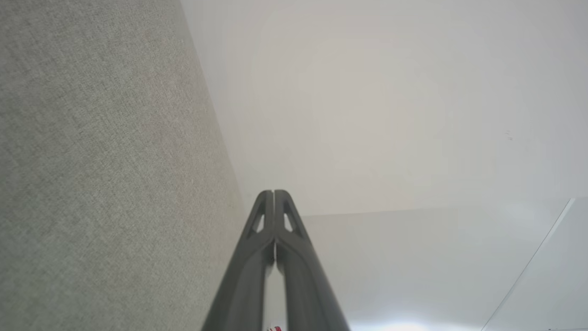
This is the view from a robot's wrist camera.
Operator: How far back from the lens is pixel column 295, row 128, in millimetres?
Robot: Maybe 650 mm.
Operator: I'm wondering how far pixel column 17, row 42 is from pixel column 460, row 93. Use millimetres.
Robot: roughly 658 mm
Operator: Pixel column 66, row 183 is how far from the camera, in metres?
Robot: I'd say 0.133 m.
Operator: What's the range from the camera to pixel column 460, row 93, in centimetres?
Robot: Depth: 55.1 cm.
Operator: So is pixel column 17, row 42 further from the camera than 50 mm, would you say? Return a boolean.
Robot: true
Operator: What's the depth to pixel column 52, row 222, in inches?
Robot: The camera is 4.9 in from pixel column 52, row 222.
